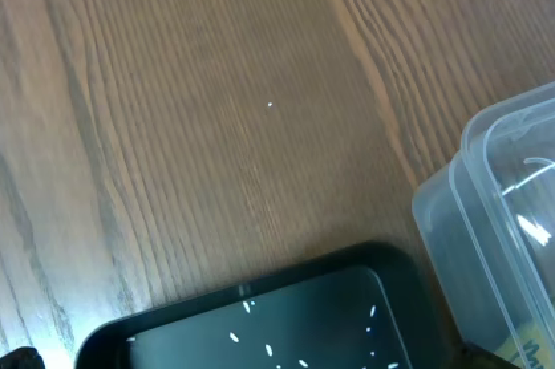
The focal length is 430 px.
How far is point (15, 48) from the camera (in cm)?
29.7
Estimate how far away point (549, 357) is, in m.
0.171
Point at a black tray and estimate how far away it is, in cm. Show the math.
Position in the image: (163, 356)
Edge pixels: (80, 351), (450, 348)
Apparent size = sqrt((450 - 80)**2 + (351 - 348)**2) = 370 px
Physical size ~ 20.5 cm
Depth = focal length * physical size / apparent size = 430 * 20.5 / 370 = 23.8 cm
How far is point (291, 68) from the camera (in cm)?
29.3
